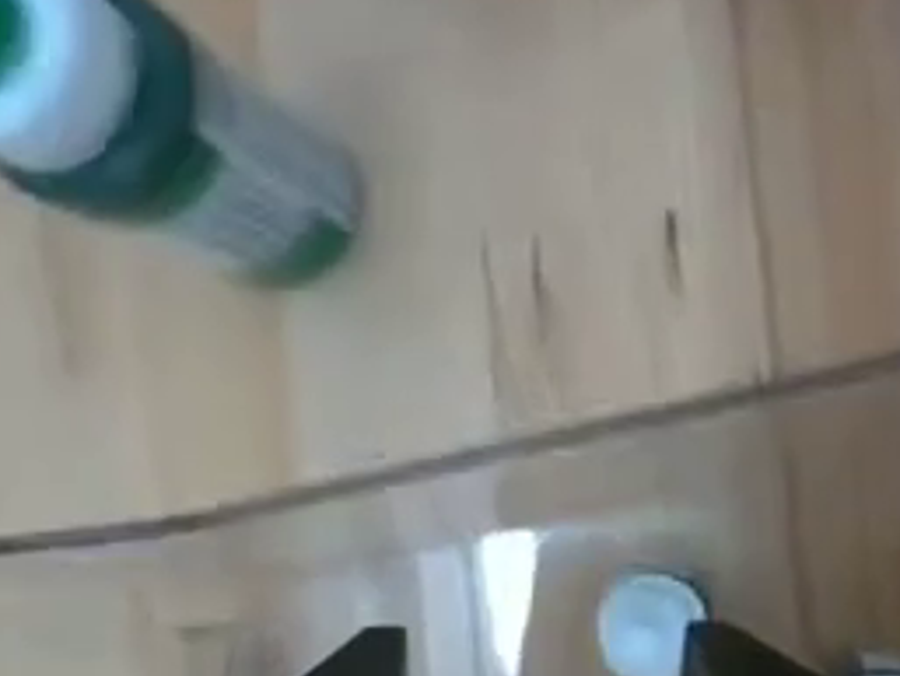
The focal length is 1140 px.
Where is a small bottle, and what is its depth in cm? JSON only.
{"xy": [64, 75], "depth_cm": 14.8}
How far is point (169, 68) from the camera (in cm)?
16.5
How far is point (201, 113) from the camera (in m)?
0.172
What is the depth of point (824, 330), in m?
0.210
